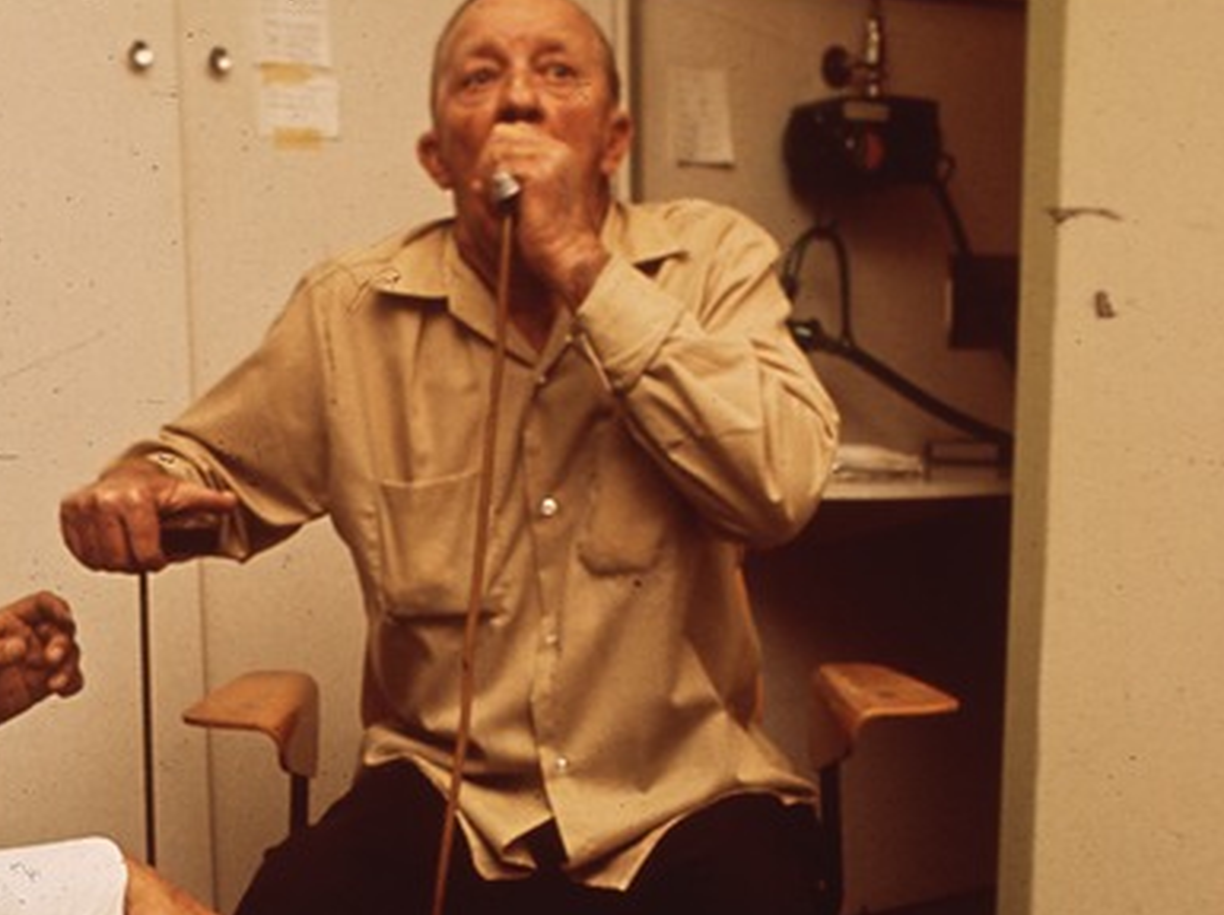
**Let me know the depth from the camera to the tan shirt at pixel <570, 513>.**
1.95m

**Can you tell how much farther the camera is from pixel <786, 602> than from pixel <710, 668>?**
1.05m

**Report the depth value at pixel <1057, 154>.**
2.10m

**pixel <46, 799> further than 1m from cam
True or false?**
true

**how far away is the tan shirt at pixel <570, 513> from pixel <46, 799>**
0.73m

